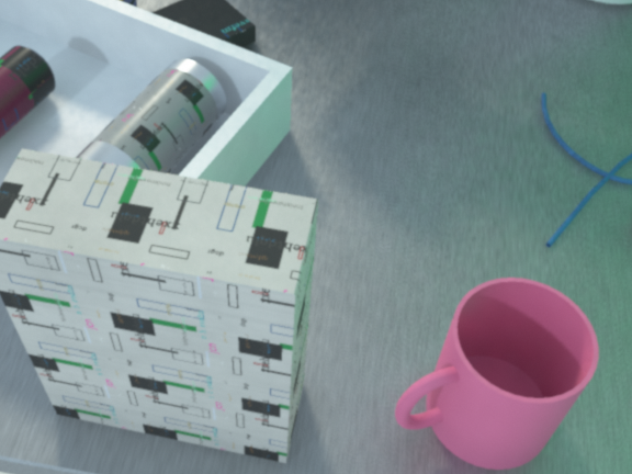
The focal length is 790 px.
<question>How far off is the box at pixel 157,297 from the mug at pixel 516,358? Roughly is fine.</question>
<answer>299 millimeters</answer>
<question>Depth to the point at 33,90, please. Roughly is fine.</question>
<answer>706 millimeters</answer>
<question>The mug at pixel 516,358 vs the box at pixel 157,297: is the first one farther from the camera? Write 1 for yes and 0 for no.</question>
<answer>1</answer>
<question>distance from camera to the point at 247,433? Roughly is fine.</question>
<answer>518 millimeters</answer>
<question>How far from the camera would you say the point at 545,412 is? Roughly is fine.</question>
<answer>481 millimeters</answer>
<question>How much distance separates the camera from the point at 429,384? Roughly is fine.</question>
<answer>491 millimeters</answer>
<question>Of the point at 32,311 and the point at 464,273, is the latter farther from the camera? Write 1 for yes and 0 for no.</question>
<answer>1</answer>
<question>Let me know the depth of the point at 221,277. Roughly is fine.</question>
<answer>383 millimeters</answer>
